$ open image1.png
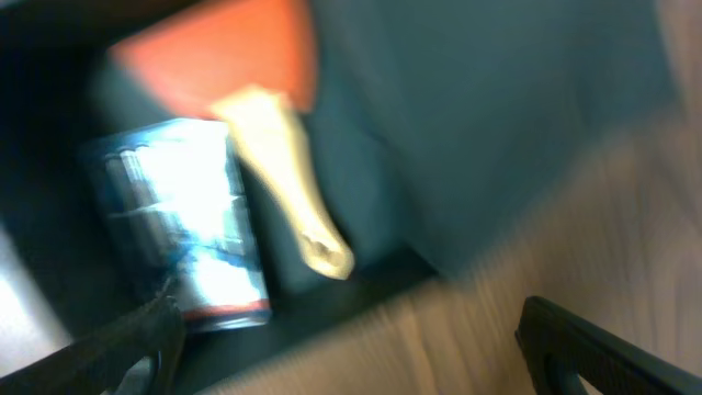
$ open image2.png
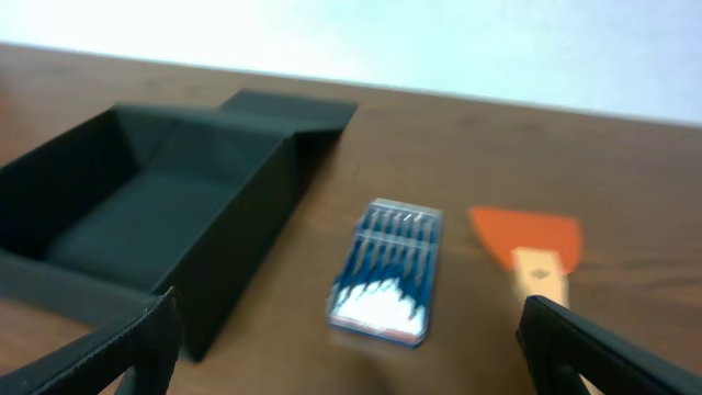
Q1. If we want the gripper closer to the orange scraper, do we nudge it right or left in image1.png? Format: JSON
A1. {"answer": "left"}

